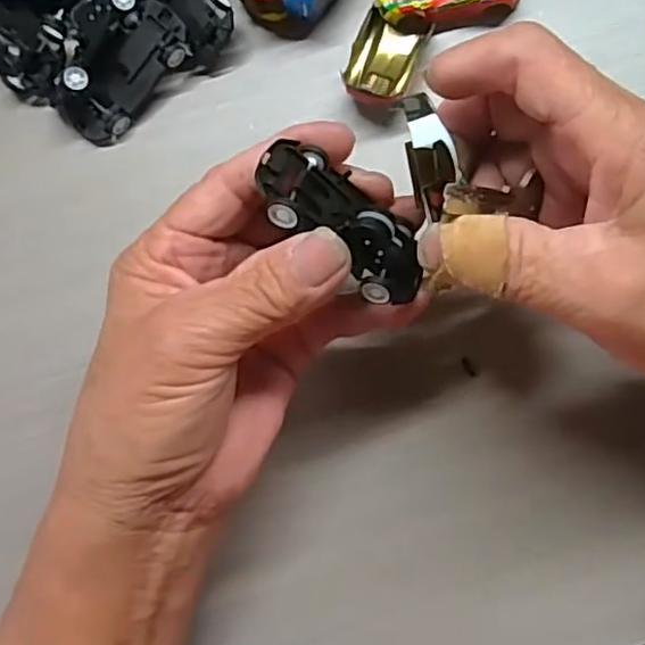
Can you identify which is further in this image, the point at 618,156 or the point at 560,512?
the point at 560,512

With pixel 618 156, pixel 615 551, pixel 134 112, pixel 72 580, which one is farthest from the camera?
pixel 134 112

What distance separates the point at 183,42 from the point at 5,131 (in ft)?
0.29

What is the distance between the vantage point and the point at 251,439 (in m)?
0.23

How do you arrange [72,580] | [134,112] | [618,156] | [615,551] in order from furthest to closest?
[134,112] > [615,551] > [72,580] > [618,156]

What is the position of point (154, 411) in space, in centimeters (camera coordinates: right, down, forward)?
(-4.5, 2.3, 20.0)

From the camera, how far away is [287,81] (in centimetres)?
29.1

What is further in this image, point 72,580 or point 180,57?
point 180,57

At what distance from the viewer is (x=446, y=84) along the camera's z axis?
185 mm

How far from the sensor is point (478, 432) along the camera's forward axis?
0.28 m

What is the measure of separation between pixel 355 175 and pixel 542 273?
7.5 cm

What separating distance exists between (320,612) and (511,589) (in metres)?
0.07

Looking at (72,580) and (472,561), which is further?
(472,561)

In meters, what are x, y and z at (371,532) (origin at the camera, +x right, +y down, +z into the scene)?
(0.021, 0.080, 0.283)

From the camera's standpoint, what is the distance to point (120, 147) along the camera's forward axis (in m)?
0.30

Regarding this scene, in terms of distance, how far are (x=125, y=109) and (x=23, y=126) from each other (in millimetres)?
48

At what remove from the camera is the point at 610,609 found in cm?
26.2

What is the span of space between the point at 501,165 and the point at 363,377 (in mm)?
105

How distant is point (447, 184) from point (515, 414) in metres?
0.12

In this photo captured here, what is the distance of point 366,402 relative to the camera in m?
0.28

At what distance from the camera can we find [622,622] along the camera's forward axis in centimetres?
26.0

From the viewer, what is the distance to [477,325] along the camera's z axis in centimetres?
27.0

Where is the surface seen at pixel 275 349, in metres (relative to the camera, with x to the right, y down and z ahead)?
(-0.015, 0.008, 0.238)
